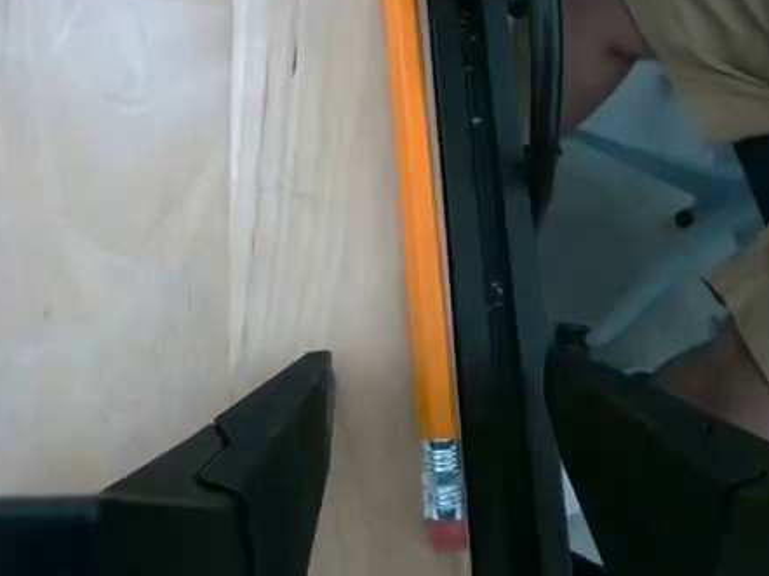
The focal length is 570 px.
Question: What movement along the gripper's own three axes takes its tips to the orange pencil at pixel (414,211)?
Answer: To get to the orange pencil at pixel (414,211): 0.4 centimetres left, 2.8 centimetres up and 1.1 centimetres forward.

